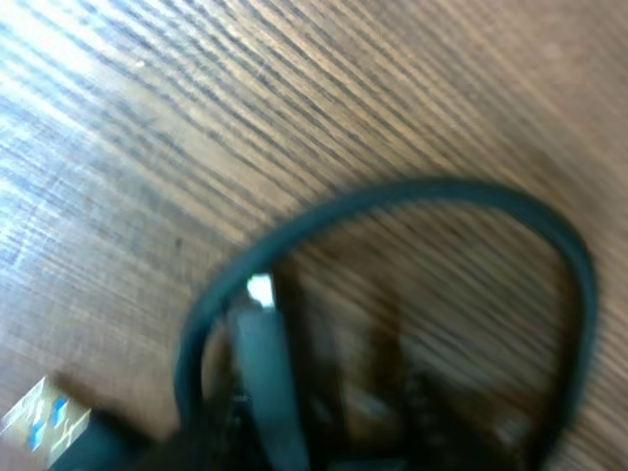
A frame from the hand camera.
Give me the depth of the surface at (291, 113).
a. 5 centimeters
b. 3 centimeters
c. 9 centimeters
c
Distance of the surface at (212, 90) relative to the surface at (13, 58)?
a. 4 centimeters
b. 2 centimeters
a
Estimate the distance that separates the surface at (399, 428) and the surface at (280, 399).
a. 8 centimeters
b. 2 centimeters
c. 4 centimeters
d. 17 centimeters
c
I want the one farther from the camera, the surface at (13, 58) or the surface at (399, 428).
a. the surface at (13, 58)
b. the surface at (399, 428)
b
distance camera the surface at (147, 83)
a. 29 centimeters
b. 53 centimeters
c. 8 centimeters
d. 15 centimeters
c
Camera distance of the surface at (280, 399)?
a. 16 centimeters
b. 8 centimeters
b
